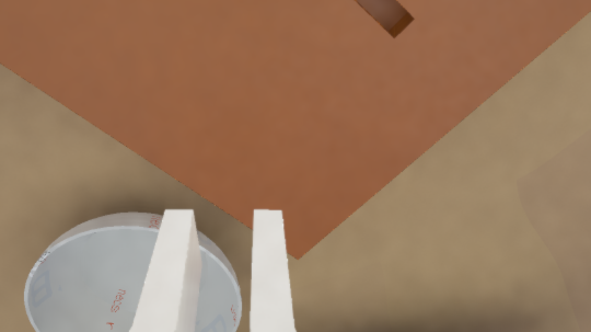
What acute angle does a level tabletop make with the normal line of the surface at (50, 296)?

approx. 31°

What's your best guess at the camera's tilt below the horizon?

approx. 56°

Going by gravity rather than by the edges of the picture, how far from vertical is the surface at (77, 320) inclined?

approx. 36°

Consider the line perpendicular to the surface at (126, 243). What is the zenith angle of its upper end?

approx. 0°

